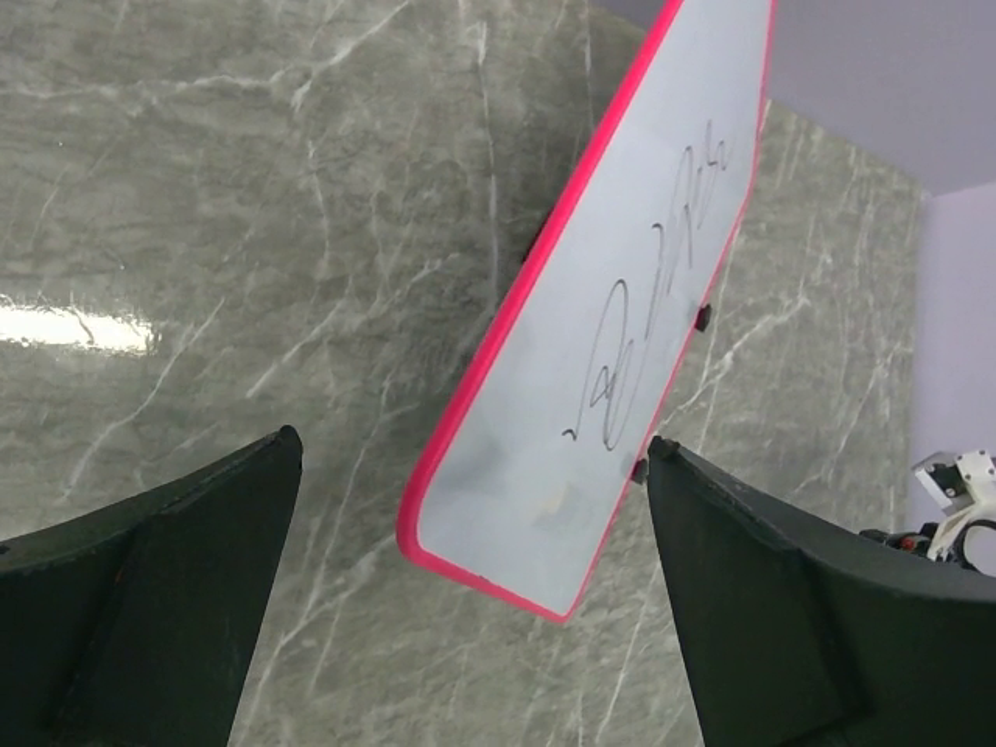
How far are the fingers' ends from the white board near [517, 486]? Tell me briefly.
12 centimetres from the fingertips.
